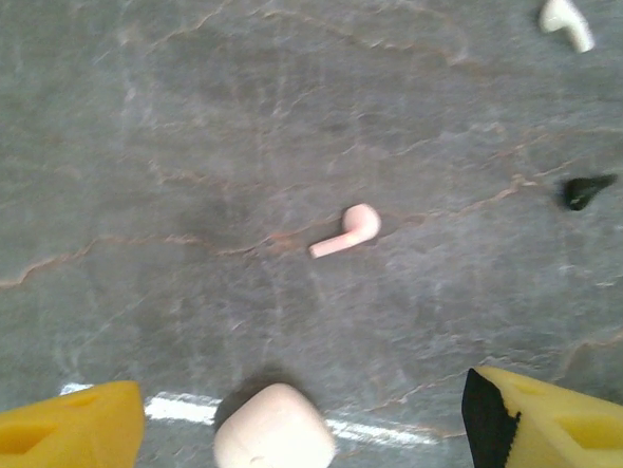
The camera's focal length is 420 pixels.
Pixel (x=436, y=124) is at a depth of 0.200 m.
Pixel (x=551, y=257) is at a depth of 0.217 m.
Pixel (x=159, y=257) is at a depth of 0.173 m.
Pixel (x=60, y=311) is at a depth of 0.165 m.
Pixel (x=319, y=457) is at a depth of 0.174 m.
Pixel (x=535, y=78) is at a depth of 0.212 m.
